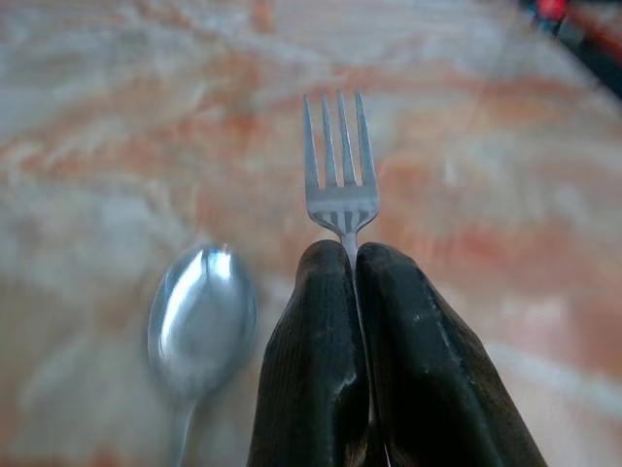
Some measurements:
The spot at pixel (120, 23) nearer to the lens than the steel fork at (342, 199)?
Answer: No
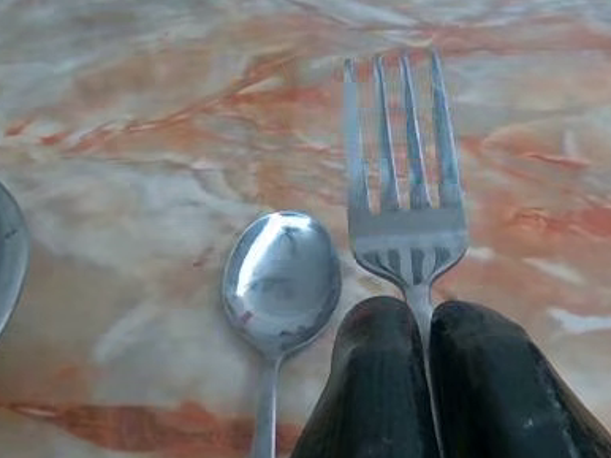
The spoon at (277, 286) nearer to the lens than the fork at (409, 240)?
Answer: No
